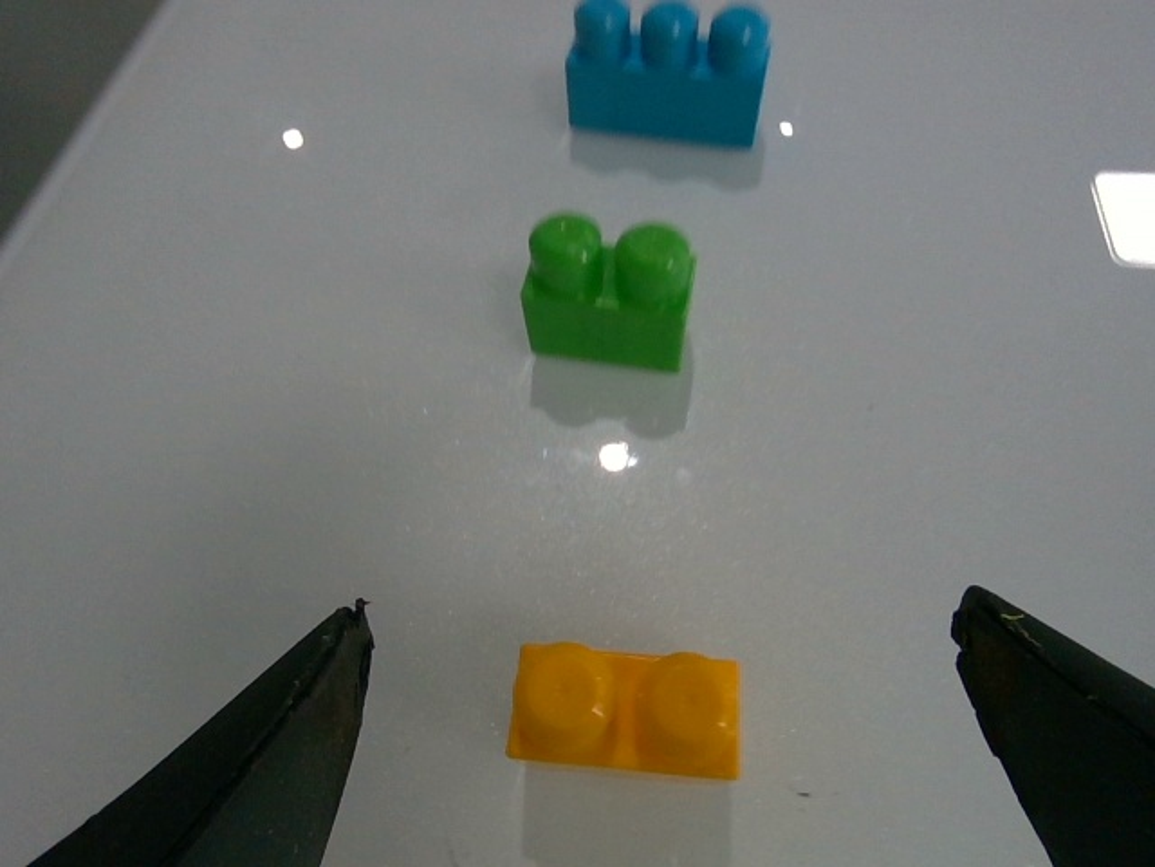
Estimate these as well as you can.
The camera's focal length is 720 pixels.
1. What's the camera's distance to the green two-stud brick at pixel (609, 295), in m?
0.271 m.
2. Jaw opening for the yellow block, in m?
0.030 m.
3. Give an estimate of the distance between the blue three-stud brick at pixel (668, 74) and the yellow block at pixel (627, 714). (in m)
0.288 m.
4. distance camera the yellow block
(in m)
0.190 m.
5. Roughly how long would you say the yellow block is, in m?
0.059 m.
